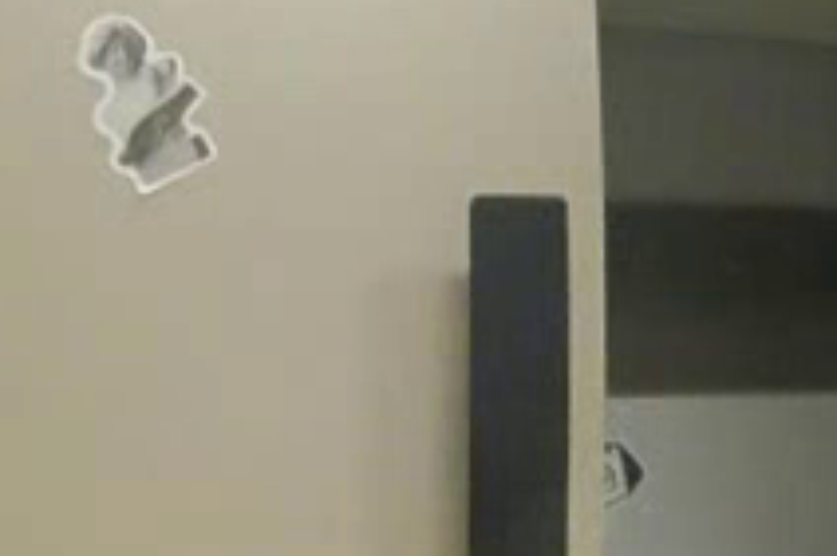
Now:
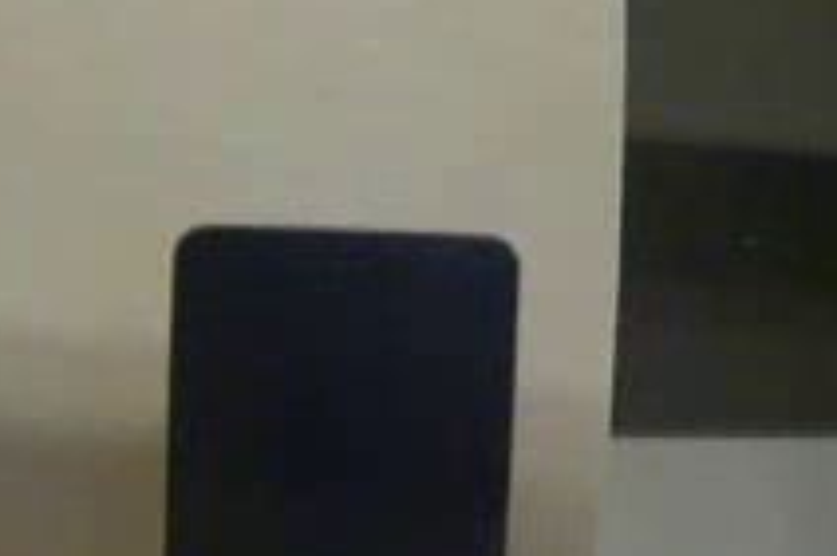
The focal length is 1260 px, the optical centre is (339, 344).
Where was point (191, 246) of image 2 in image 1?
[476, 209]
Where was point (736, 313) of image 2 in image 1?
[738, 308]
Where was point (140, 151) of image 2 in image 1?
[442, 188]
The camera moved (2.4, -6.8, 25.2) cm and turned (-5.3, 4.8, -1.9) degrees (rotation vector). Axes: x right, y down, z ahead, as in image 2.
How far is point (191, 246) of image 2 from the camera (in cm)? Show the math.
Match in image 1: (476, 209)
Lens distortion: too large to triangulate
Depth ≈ 10.5 cm
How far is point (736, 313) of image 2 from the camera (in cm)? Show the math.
Match in image 1: (738, 308)
Lens distortion: too large to triangulate
Depth ≈ 44.0 cm
